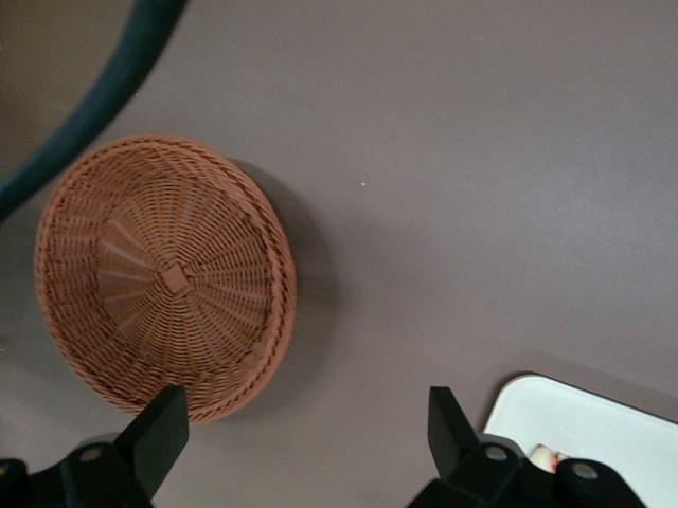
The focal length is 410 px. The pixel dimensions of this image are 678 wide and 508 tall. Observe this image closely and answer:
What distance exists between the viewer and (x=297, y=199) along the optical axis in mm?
418

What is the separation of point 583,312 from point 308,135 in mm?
308

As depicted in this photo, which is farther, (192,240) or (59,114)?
(59,114)

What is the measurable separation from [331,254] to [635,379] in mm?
305

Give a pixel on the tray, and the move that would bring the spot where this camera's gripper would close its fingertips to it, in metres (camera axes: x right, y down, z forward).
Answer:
(604, 424), offset (0.257, 0.102, 0.218)

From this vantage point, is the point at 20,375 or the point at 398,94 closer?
the point at 398,94

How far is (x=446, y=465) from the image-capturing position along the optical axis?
0.400 feet

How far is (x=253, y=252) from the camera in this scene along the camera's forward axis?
16.50 inches

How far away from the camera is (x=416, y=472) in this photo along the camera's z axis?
1.416 ft

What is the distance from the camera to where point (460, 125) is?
376 mm

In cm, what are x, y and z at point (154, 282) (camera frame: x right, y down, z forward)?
(-20.5, 2.5, 44.8)

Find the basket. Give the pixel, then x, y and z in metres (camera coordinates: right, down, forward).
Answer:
[160, 275], at (-0.197, 0.018, 0.444)

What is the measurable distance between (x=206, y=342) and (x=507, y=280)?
0.316 metres

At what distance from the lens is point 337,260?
41.8 cm

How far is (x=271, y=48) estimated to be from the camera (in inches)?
15.88

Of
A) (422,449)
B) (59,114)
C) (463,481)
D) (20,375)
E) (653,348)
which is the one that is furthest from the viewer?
(20,375)

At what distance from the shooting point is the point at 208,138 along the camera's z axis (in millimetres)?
430

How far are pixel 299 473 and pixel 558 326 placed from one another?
319mm

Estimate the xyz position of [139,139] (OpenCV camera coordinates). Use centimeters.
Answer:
(-19.1, -11.4, 38.6)
